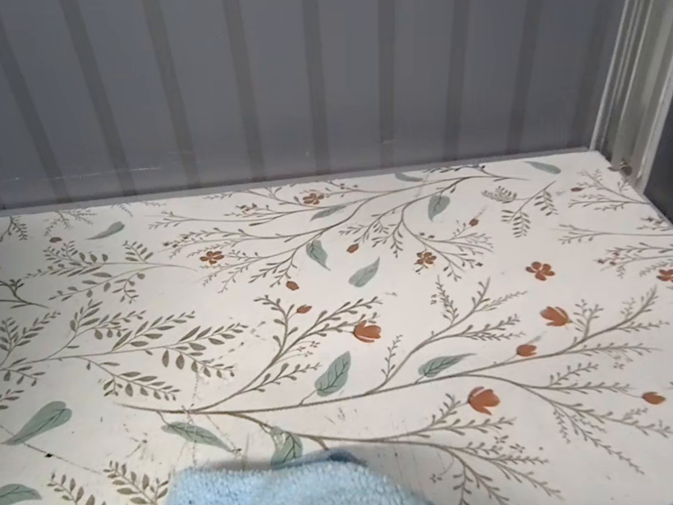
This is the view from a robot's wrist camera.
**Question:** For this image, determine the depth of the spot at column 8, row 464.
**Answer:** 25.4 centimetres

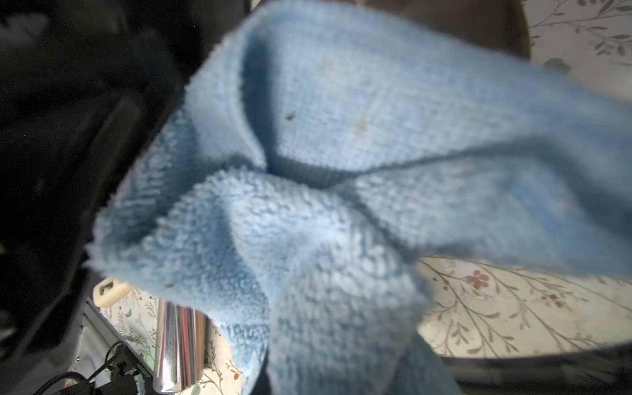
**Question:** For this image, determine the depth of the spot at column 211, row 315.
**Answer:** 7.8 centimetres

